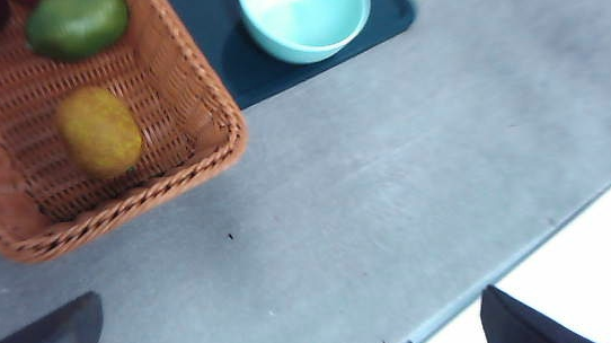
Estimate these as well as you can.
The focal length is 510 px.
**Question:** Ranked by vertical place in the image, with rank 1 nearest the top edge, which of the golden oval fruit near [99, 131] or the green fruit near [78, 18] has the lower-numbered rank?
**Answer:** The green fruit

**Question:** If this photo were printed as a transparency, would the green fruit near [78, 18] appear on the right or left when viewed face-up?
**Answer:** Left

